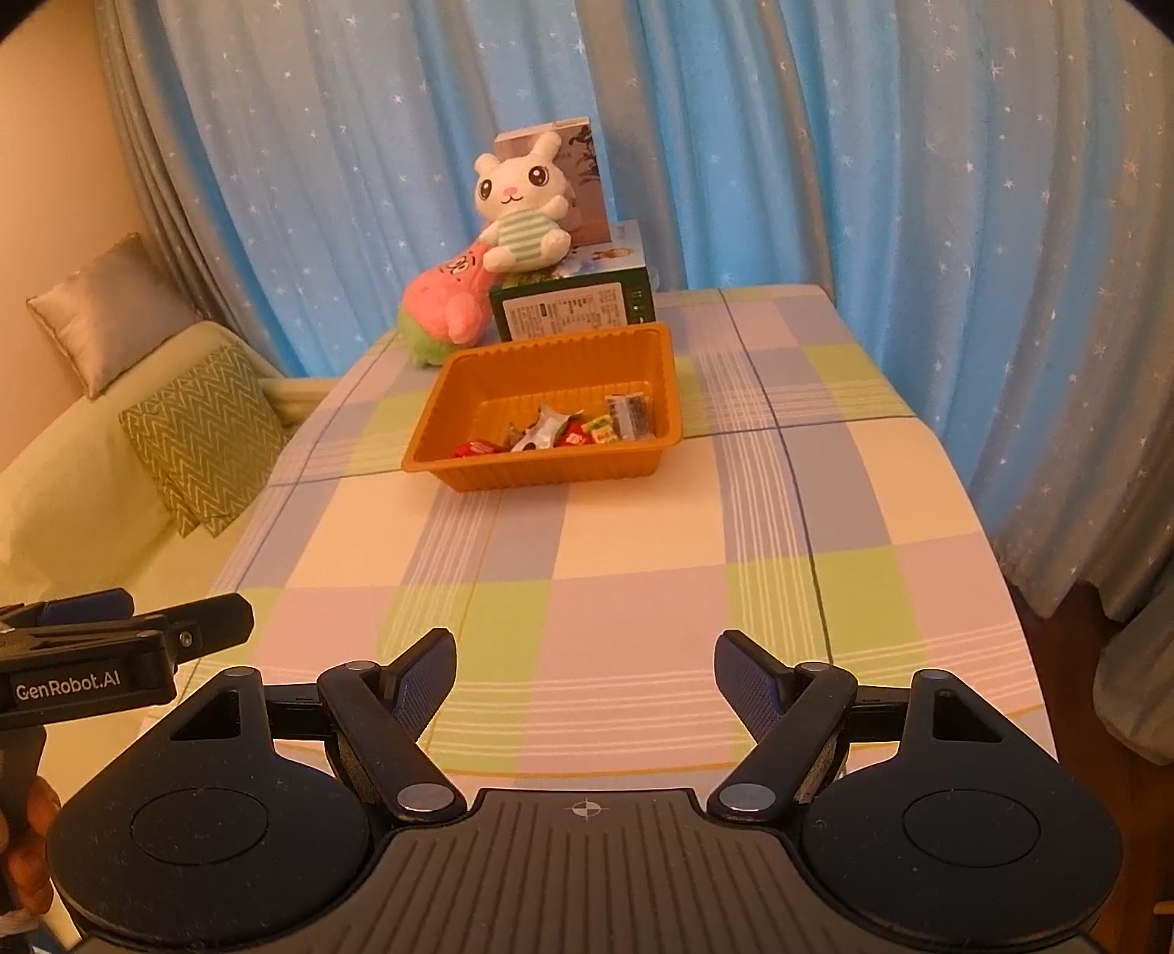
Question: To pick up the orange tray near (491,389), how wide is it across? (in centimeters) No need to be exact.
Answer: Roughly 28 centimeters

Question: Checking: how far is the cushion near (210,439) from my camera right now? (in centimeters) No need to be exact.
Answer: Roughly 116 centimeters

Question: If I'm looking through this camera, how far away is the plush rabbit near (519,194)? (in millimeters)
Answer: Roughly 613 millimeters

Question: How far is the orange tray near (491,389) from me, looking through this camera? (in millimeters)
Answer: Roughly 680 millimeters

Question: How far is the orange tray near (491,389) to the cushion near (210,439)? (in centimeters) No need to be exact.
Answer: Roughly 97 centimeters

